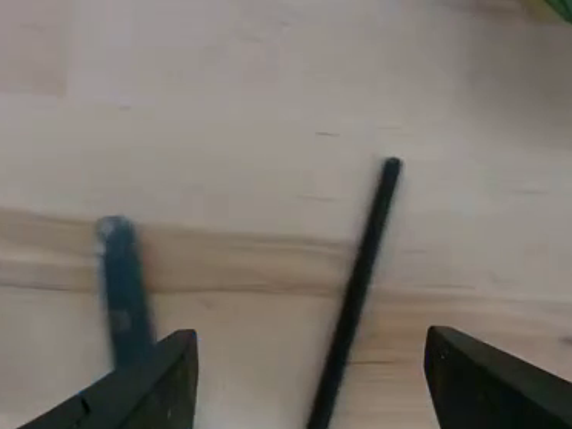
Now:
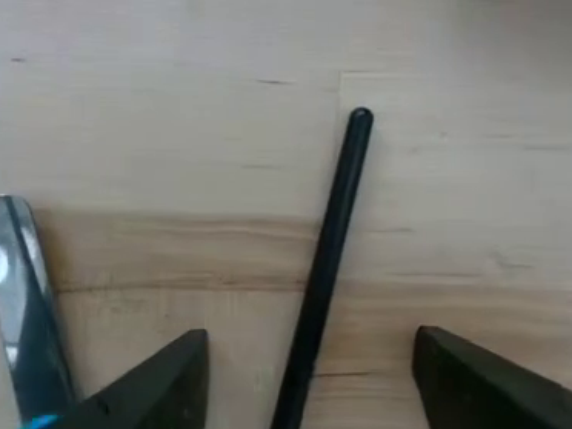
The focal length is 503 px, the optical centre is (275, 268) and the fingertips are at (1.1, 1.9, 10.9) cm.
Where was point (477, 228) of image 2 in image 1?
[474, 252]
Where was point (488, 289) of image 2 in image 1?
[481, 299]
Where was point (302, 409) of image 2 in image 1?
[337, 391]
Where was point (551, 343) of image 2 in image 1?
[528, 341]
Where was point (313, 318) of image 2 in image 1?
[349, 319]
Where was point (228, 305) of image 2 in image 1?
[282, 306]
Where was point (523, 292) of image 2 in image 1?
[508, 302]
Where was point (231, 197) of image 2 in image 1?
[289, 223]
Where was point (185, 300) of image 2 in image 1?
[248, 302]
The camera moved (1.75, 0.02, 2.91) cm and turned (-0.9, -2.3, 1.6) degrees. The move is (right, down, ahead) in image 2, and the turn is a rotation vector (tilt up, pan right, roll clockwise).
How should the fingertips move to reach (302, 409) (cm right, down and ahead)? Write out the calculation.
Same point in image 1: (337, 391)
Lens distortion: small
Corrected for the turn = (337, 391) rotated by (0.9, 2.3, -1.6) degrees = (361, 381)
Shift in x = 361 - 302 = 59 px
Pixels from centre = 361 - 275 = 86 px
Depth = (focal length × move right - pixels from centre × move ahead) / shift = (503 × 1.75 - 86 × 2.91) / 59 = (880.25 - 250.26) / 59 = 629.99 / 59 = 10.7 cm
Right of the camera = (x - centre x) × depth / focal length = (302 - 275) × 10.7 / 503 = 0.6 cm
Down from the camera = (y - centre y) × depth / focal length = (409 - 268) × 10.7 / 503 = 3.0 cm
Offset = (right, down, depth) - fingertips = (0.6, 3.0, 10.7) - (1.1, 1.9, 10.9) = (-0.5, 1.1, -0.2) cm
Is that point where the fingertips would close? maybe
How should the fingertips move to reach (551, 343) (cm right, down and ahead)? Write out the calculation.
Same point in image 1: (528, 341)
Lens distortion: small
Corrected for the turn = (528, 341) rotated by (0.9, 2.3, -1.6) degrees = (555, 327)
Shift in y = 327 - 343 = -16 px
Pixels from centre = 327 - 268 = 59 px
Depth = (focal length × move down - pixels from centre × move ahead) / shift = (503 × 0.02 - 59 × 2.91) / (-16) = (10.06 - 171.69) / (-16) = -161.63 / (-16) = 10.1 cm
Right of the camera = (x - centre x) × depth / focal length = (551 - 275) × 10.1 / 503 = 5.5 cm
Down from the camera = (y - centre y) × depth / focal length = (343 - 268) × 10.1 / 503 = 1.5 cm
Offset = (right, down, depth) - fingertips = (5.5, 1.5, 10.1) - (1.1, 1.9, 10.9) = (4.4, -0.4, -0.8) cm
Is that point where the fingertips would close? maybe
